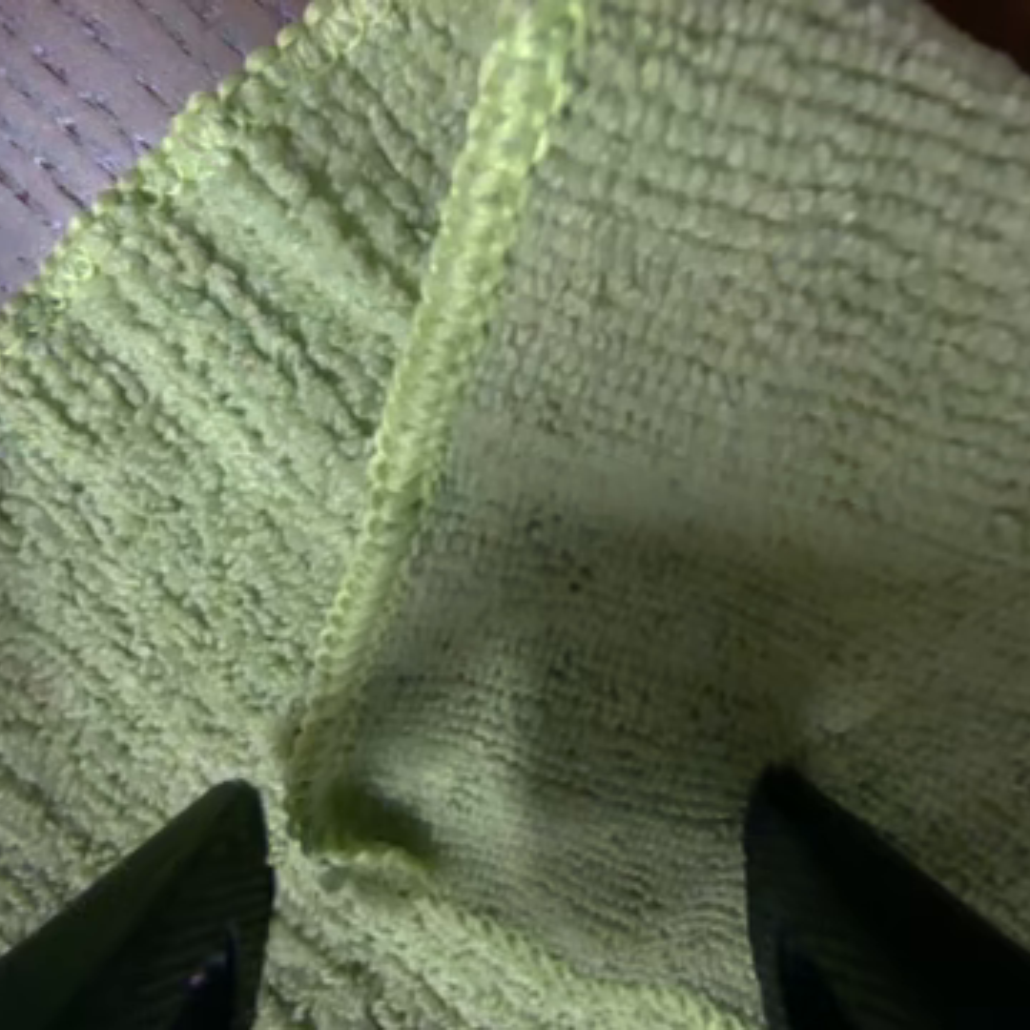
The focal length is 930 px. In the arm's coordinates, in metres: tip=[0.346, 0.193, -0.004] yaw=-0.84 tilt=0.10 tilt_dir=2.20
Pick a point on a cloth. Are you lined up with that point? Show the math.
Cloth: at (633, 413)
Going straight down, the gripper lands at: (491, 821)
Offset right in the image ≈ 0.012 m
Offset up in the image ≈ 0.046 m
Image right, in the arm's axes = (cos(yaw), sin(yaw)) = (cos(-0.84), sin(-0.84)) = (0.667, -0.745)
Image up, in the arm's axes = (-sin(yaw), cos(yaw)) = (0.745, 0.667)
Move = offset right × image right + offset up × image up = 0.012 × (0.667, -0.745) + 0.046 × (0.745, 0.667) = (0.042, 0.022) m
Goal = tip + move = (0.346, 0.193) + (0.042, 0.022) = (0.388, 0.215) m
Length of the move = √(0.042² + 0.022²) = 0.047 m
Lined up (within 0.02 m)? 0.047 ≥ 0.02, so no
